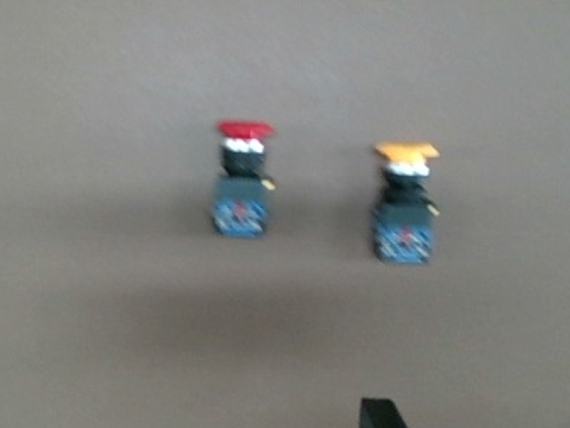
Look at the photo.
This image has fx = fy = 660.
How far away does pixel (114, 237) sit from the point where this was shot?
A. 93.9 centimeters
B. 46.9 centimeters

B

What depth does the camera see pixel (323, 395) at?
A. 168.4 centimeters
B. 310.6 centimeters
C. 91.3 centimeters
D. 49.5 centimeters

D

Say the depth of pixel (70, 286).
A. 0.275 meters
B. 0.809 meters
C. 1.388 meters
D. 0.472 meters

D

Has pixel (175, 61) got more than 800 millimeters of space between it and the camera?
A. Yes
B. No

B

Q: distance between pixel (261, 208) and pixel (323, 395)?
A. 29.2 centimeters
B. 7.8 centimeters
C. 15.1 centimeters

C

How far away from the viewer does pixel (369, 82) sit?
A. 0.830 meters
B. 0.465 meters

B

